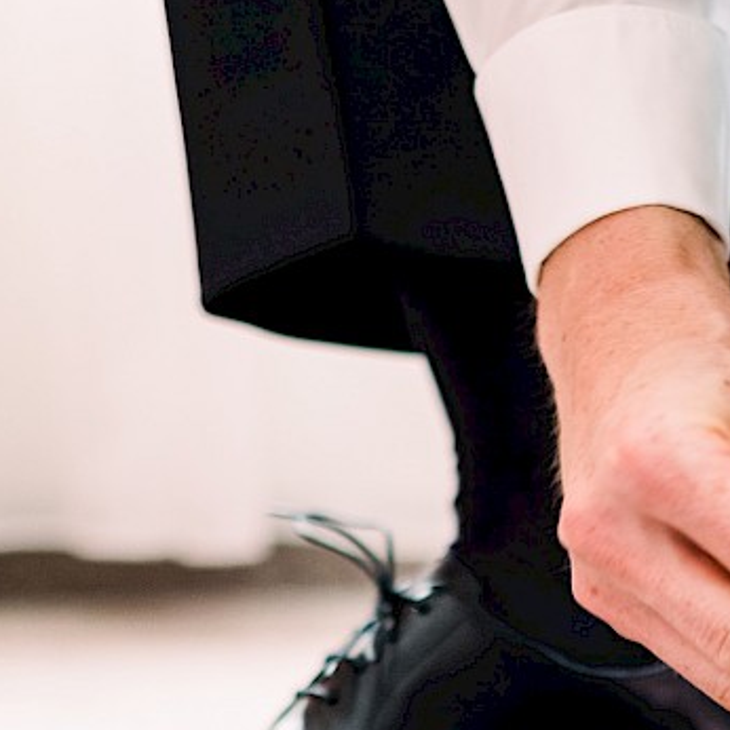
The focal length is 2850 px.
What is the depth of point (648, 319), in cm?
76.8
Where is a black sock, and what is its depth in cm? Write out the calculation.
Position in the image: (505, 450)
Edge pixels: (446, 260), (564, 652)
Span in the image = √((564 - 446)² + (652 - 260)²) = 409 px
Real span ≈ 13.5 cm
Depth = focal length × real span / span in the image = 2850 × 13.5 / 409 = 94.1 cm
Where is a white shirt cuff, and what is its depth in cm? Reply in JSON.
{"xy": [612, 121], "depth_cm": 79.8}
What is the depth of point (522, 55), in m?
0.823
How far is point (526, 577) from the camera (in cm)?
94.3
